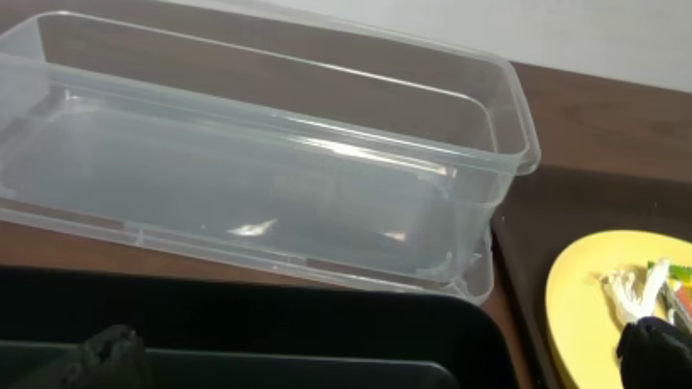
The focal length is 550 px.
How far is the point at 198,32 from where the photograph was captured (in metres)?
0.372

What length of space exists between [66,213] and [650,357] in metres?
0.313

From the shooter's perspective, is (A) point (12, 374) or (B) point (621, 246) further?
(B) point (621, 246)

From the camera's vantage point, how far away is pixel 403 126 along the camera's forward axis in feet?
1.274

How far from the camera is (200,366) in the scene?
262 millimetres

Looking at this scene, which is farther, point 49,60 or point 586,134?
point 586,134

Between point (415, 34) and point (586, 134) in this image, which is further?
point (415, 34)

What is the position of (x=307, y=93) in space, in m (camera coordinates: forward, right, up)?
(0.389, -0.027, 0.072)

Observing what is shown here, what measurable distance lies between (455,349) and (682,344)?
0.663 feet

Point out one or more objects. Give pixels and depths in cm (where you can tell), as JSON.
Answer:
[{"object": "clear bin", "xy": [224, 105]}, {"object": "yellow plate", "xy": [598, 342], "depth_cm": 30.7}]

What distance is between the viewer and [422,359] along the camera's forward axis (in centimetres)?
27.9

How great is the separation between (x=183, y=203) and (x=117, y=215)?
0.044 m

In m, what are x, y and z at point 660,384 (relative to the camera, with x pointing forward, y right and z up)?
(0.078, 0.045, -0.027)

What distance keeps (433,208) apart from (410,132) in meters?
0.110

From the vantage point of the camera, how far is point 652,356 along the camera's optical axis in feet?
0.265

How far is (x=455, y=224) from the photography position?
298 mm

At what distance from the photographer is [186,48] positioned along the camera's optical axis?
0.378m

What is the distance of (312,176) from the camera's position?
28.4 centimetres
